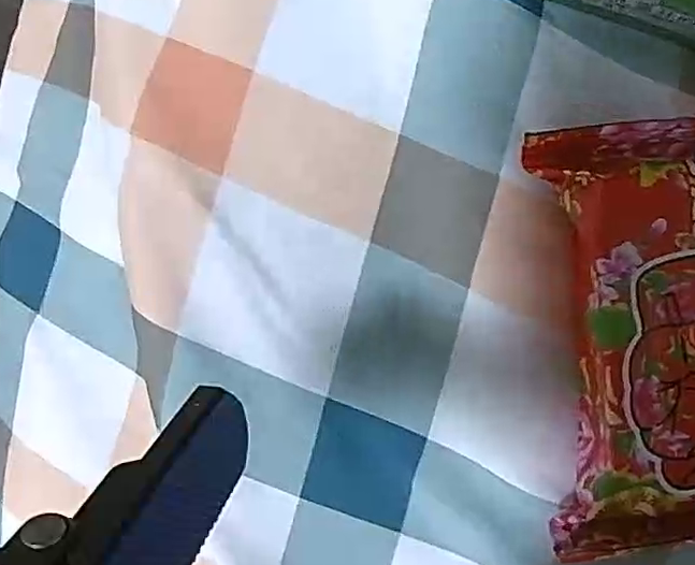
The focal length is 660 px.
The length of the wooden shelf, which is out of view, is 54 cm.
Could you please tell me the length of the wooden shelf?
54 cm.
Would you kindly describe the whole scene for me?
The view looks down on a slightly wrinkled checked cloth in white, peach, grey and blue. A shiny red item with a floral pattern lies at the right edge, partly cut off by the frame. A dark gripper finger reaches in from the lower left.
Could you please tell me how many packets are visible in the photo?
One packet.
The spot at pixel x=425, y=8 — depth (cm)? Digits only.
15.7
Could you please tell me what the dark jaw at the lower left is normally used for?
Gripping and holding objects.
Depth reading at the red snack packet at x=689, y=331 (cm)? Digits only.
13.3
